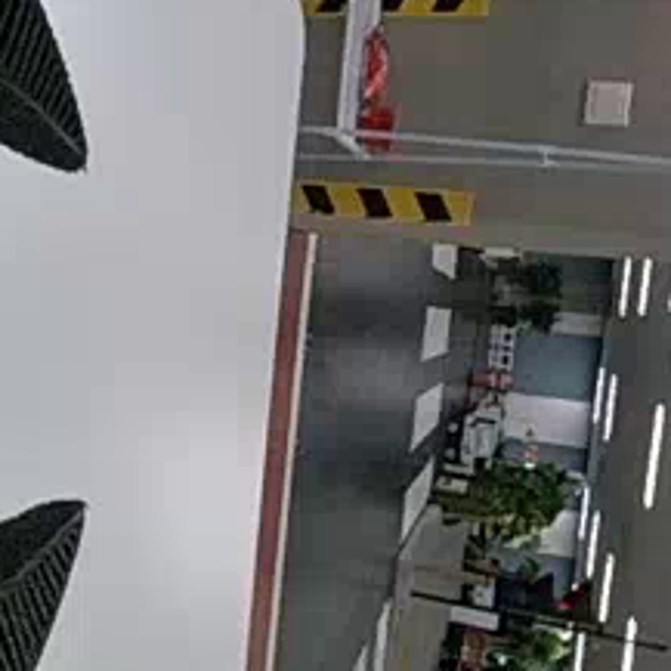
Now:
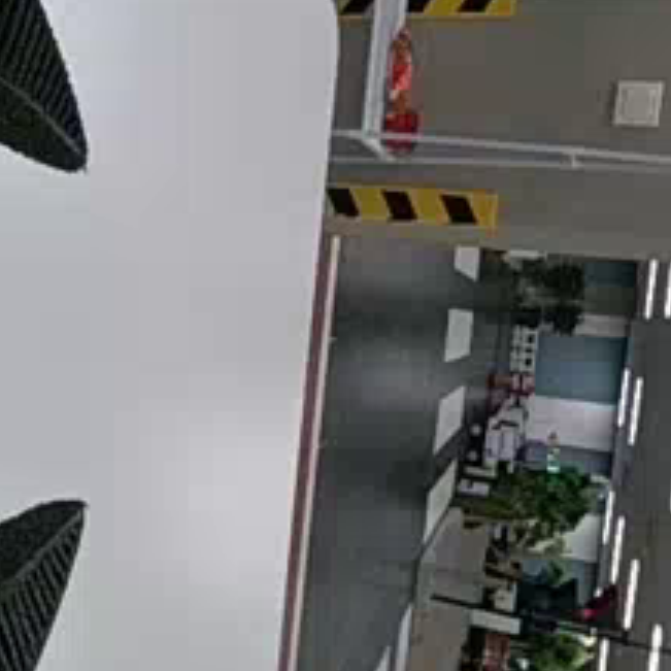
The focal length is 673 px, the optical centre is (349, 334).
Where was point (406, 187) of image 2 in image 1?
[382, 184]
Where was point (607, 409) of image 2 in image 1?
[583, 406]
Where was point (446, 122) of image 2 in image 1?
[422, 121]
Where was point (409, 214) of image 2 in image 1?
[385, 212]
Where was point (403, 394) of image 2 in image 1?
[380, 393]
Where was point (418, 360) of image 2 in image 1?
[396, 359]
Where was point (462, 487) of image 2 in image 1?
[440, 484]
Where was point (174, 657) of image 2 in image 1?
[142, 638]
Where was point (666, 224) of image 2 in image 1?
[638, 222]
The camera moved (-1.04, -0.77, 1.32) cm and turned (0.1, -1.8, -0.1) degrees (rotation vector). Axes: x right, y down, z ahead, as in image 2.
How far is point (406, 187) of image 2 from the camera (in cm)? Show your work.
Match in image 1: (382, 184)
Lens distortion: small
Corrected for the turn = (382, 184) rotated by (-0.1, 1.8, 0.1) degrees = (403, 185)
Shift in x = 403 - 406 = -3 px, too small to triangulate
Estimated depth: about 208.1 cm
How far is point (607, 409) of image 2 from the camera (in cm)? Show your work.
Match in image 1: (583, 406)
Lens distortion: small
Corrected for the turn = (583, 406) rotated by (-0.1, 1.8, 0.1) degrees = (607, 408)
Shift in y = 408 - 409 = -1 px, too small to triangulate
Estimated depth: about 1267.3 cm
